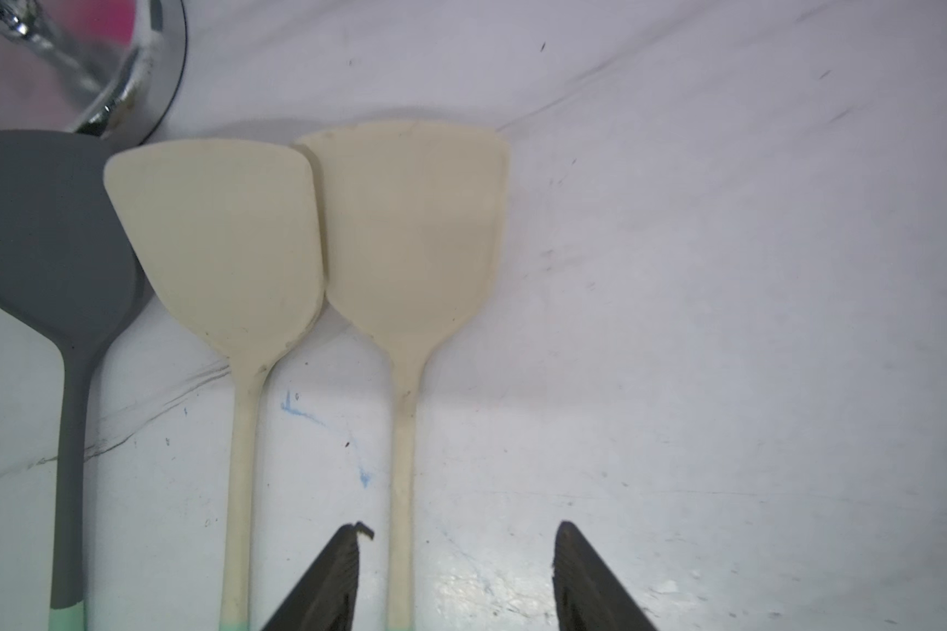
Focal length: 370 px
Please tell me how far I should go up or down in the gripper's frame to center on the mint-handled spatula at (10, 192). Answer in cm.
You'd move 6.5 cm up.

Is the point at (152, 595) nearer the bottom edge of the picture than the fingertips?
Yes.

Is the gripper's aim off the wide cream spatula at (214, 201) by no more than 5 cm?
No

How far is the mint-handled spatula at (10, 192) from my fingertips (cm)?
I estimate 22.9 cm.

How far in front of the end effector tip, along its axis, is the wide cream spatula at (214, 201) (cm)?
9.7 cm in the pointing direction.

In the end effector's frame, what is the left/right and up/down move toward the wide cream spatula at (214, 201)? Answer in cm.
It's 9.5 cm left and 6.4 cm up in the gripper's frame.

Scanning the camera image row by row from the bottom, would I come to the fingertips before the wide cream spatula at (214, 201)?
Yes.

